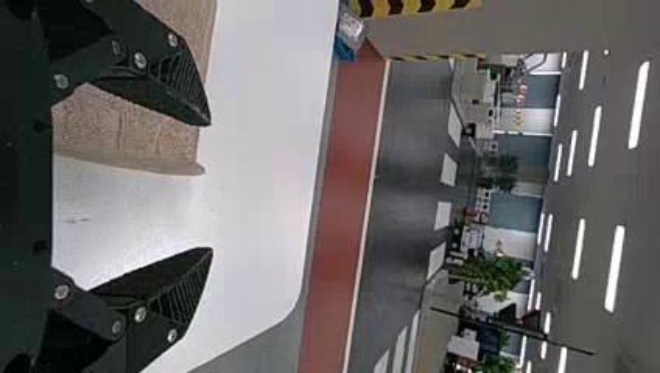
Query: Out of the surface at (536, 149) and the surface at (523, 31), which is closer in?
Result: the surface at (523, 31)
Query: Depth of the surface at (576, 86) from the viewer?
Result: 9.85 meters
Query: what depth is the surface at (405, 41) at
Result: 2.43 meters
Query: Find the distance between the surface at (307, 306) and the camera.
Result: 2.27 meters
